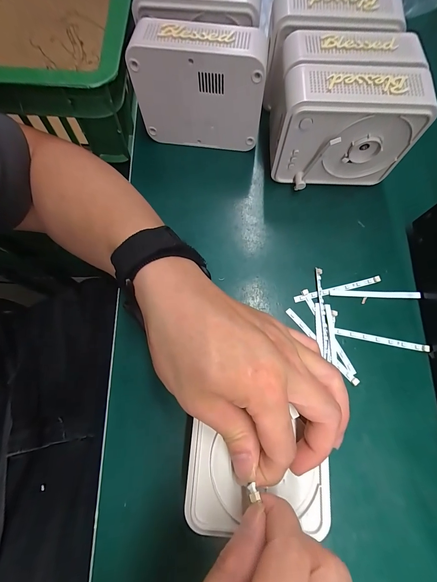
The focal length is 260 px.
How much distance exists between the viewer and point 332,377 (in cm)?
17.1

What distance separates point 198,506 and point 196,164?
1.124 feet

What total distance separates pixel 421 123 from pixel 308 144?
9.1 cm

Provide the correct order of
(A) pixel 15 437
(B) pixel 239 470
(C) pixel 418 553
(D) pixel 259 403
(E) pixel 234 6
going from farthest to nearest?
(A) pixel 15 437, (E) pixel 234 6, (C) pixel 418 553, (B) pixel 239 470, (D) pixel 259 403

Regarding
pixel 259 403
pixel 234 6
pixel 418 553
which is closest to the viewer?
pixel 259 403

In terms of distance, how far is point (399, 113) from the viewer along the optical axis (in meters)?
0.208

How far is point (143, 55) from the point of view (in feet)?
0.751

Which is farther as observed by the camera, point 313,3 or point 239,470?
point 313,3

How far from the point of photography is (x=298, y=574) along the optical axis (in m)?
0.115

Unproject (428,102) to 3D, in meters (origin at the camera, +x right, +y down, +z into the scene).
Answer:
(0.168, -0.150, 0.204)

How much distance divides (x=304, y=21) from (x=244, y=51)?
0.068 meters

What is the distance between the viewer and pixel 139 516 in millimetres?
209

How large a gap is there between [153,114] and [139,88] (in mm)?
28

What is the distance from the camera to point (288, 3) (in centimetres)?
24.3

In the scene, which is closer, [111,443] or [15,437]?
[111,443]

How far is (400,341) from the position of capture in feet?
0.801

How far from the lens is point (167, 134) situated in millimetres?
304

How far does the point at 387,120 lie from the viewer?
215 mm

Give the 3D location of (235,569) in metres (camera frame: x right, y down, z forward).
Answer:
(0.009, 0.136, 0.129)

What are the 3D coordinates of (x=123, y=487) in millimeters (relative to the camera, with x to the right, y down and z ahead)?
(-77, 160, 218)

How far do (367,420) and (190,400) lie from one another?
0.560ft

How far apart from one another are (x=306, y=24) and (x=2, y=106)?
0.294 meters

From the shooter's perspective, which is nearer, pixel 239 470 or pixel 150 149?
pixel 239 470
